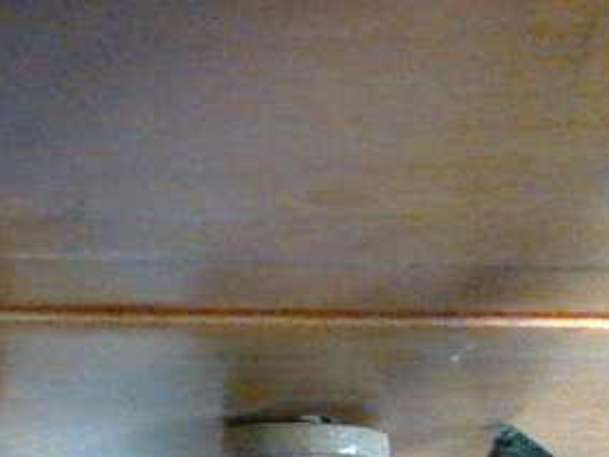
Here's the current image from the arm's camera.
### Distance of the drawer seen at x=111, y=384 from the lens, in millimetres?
87 millimetres.

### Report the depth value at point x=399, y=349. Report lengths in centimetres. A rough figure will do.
8 centimetres.

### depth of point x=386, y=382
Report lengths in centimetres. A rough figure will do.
9 centimetres.

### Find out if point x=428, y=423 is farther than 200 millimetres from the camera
No.

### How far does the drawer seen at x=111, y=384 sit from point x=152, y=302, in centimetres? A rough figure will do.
2 centimetres.

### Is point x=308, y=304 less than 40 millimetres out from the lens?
No.

